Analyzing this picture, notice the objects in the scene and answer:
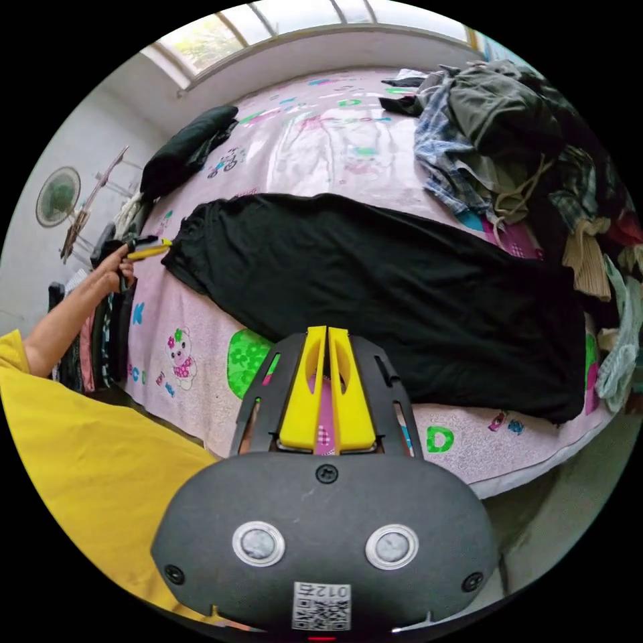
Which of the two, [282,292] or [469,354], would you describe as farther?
[282,292]

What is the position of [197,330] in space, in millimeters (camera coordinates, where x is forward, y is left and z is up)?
(309, 236, -8)

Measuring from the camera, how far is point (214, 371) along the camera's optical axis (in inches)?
10.56

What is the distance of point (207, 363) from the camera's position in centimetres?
28.5

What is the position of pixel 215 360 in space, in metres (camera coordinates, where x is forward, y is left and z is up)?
(0.273, 0.175, -0.054)

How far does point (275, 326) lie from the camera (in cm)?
25.5

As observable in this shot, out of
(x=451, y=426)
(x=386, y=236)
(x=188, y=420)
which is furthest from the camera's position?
(x=188, y=420)

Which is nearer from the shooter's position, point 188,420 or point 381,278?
point 381,278

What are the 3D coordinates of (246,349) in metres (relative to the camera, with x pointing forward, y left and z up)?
(0.268, 0.116, -0.035)

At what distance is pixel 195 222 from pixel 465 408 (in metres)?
0.640

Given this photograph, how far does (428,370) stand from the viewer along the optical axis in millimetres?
203

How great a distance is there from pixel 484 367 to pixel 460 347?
1.80 inches

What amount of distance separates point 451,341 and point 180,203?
2.585 ft

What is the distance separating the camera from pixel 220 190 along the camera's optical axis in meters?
0.373

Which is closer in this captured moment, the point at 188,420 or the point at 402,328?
the point at 402,328

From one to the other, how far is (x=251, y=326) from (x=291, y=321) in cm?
6.5

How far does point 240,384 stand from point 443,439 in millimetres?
295

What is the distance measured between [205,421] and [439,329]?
40.1 cm

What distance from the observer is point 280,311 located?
0.257 m

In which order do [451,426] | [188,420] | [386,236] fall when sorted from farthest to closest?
[188,420]
[386,236]
[451,426]

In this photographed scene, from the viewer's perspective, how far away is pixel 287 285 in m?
0.262

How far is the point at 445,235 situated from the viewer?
0.216 meters

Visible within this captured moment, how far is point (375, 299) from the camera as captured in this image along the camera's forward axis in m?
0.232
